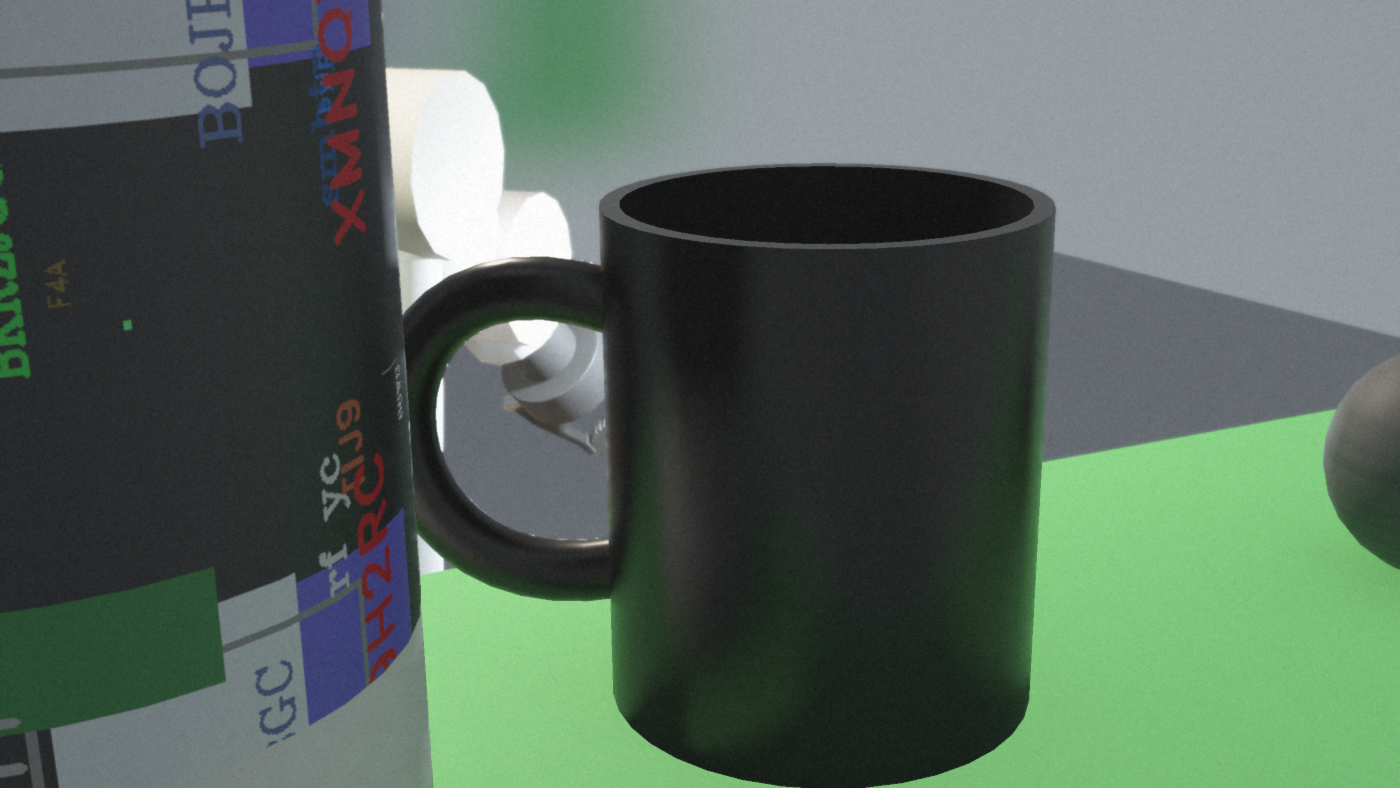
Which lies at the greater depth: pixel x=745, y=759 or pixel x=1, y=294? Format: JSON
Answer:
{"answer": "pixel x=745, y=759"}
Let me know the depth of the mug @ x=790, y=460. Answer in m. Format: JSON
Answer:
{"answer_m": 0.220}
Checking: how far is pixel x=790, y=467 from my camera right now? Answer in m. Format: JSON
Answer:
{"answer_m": 0.221}
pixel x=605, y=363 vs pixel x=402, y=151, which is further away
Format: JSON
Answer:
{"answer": "pixel x=402, y=151"}
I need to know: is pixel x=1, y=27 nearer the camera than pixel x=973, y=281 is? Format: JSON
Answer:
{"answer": true}
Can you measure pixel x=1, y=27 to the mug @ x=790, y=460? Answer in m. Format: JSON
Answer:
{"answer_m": 0.116}
